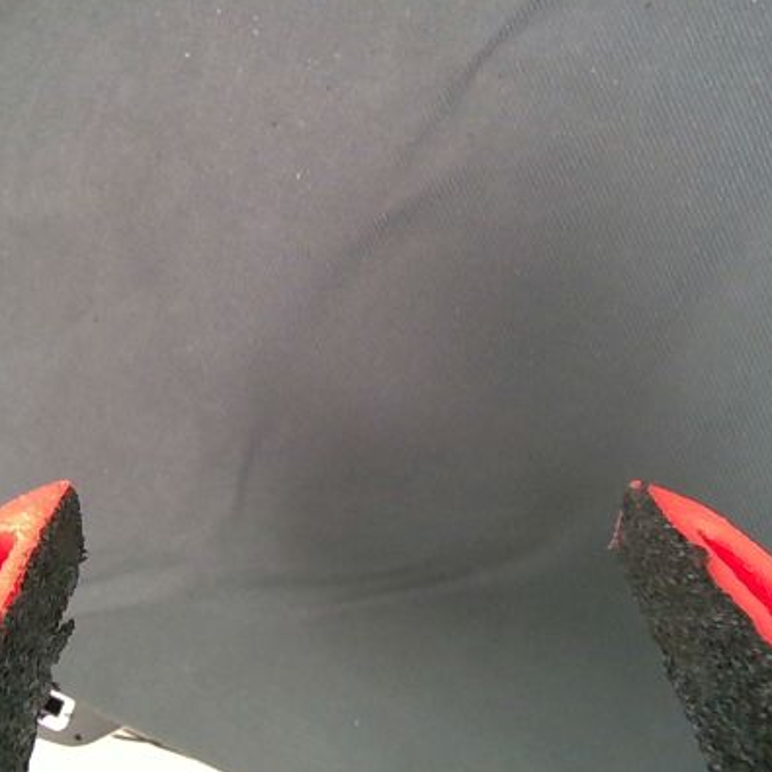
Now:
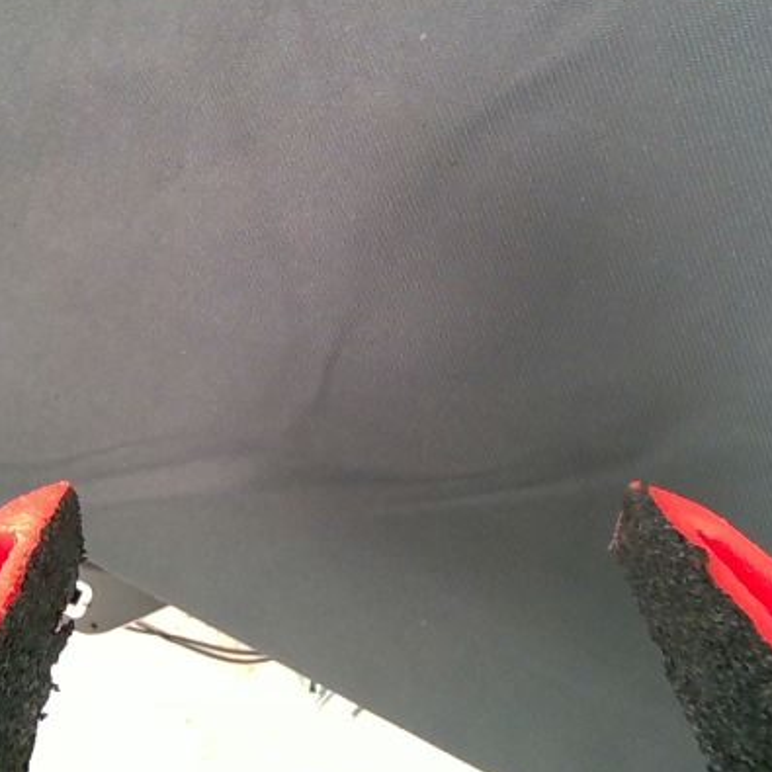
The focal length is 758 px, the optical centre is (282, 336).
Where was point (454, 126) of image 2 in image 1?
[335, 252]
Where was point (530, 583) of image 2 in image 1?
[455, 676]
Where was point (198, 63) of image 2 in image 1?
[100, 208]
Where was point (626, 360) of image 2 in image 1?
[516, 456]
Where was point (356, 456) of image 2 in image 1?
[276, 561]
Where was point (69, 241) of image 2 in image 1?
out of view
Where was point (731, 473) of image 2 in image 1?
hidden
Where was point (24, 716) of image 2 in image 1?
on the gripper
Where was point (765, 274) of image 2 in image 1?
[631, 369]
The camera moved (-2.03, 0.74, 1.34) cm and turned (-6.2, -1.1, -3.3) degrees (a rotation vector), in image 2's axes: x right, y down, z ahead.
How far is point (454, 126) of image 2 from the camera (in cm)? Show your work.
Match in image 1: (335, 252)
Lens distortion: small
With the camera's turn undone = (335, 252) rotated by (6.2, 1.1, 3.3) degrees = (358, 171)
Shift in x = 358 - 454 = -96 px
Pixels from centre = 358 - 282 = 76 px
Depth = (focal length · move right - pixels from centre · move ahead) / shift = (758 · (-2.03) - 76 · 1.34) / (-96) = (-1538.74 - 101.84) / (-96) = -1640.58 / (-96) = 17.1 cm
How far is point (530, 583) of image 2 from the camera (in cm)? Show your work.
Match in image 1: (455, 676)
Lens distortion: small
With the camera's turn undone = (455, 676) rotated by (6.2, 1.1, 3.3) degrees = (446, 592)
Shift in x = 446 - 530 = -84 px
Pixels from centre = 446 - 282 = 164 px
Depth = (focal length · move right - pixels from centre · move ahead) / shift = (758 · (-2.03) - 164 · 1.34) / (-84) = (-1538.74 - 219.76) / (-84) = -1758.5 / (-84) = 20.9 cm
